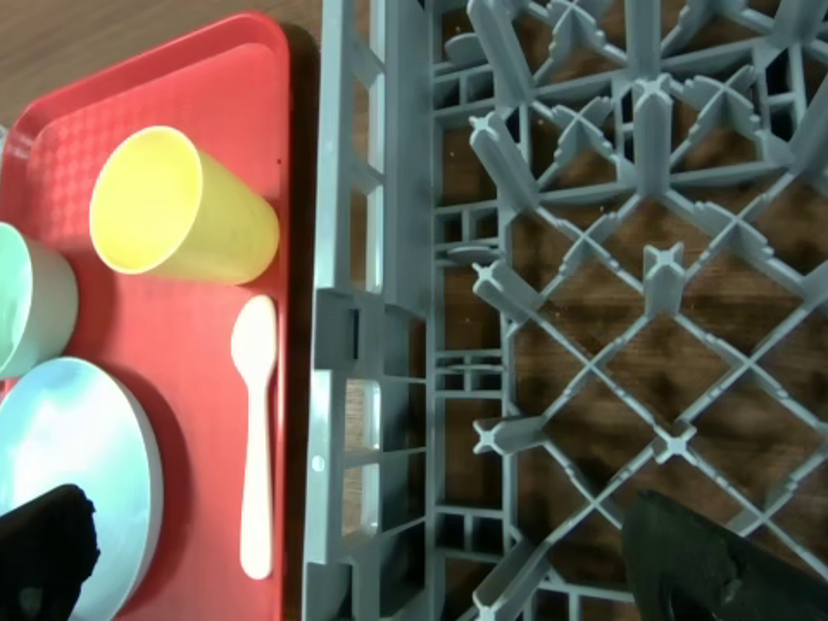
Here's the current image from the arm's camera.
Input: How far is the red tray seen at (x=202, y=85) beyond where the jaws currently end, along the gripper axis?
Output: Approx. 34.8 centimeters
Input: From the fingertips, how far forward (along the gripper axis) is the yellow cup?
Output: Approx. 24.3 centimeters
Input: Say how far the tool tip is from the light-blue bowl seen at (x=69, y=437).
Output: Approx. 37.1 centimeters
Input: what correction lines the end effector up with the red tray? horizontal and vertical
Output: Left by 11.0 centimeters, up by 5.2 centimeters
Input: Is the yellow cup left or right of the gripper, and by how much?
Output: Left by 10.6 centimeters
